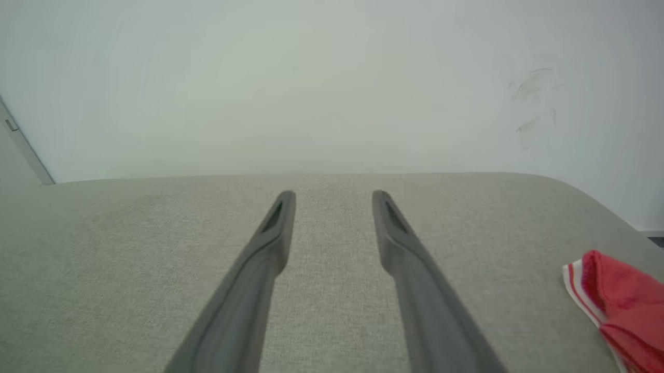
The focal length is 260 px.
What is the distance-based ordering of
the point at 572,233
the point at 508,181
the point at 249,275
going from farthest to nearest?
1. the point at 508,181
2. the point at 572,233
3. the point at 249,275

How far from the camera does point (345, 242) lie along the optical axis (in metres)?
0.288

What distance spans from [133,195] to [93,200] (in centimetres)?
7.0

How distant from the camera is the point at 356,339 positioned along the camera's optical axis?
0.195 metres

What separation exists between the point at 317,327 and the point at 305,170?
48.7cm

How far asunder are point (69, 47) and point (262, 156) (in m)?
0.534

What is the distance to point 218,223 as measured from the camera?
0.337 m

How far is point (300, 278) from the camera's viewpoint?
9.72 inches

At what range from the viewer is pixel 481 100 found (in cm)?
54.1

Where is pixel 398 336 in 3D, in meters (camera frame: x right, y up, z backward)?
(0.053, -0.120, -0.195)

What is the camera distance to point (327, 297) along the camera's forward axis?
0.228m

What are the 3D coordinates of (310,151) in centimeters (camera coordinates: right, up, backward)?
(-4.8, 8.0, -63.8)

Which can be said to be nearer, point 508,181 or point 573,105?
point 508,181

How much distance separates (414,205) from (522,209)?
0.455ft

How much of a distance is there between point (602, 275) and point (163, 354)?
1.174 feet

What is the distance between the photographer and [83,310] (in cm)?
22.9

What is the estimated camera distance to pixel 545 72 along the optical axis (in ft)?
1.641

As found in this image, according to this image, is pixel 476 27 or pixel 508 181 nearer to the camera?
pixel 508 181

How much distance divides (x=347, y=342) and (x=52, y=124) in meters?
1.006

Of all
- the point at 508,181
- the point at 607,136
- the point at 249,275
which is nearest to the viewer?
the point at 249,275

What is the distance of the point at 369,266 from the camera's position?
25.6 cm

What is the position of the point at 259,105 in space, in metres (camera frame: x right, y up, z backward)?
(-0.168, 0.183, -0.600)

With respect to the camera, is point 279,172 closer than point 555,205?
No
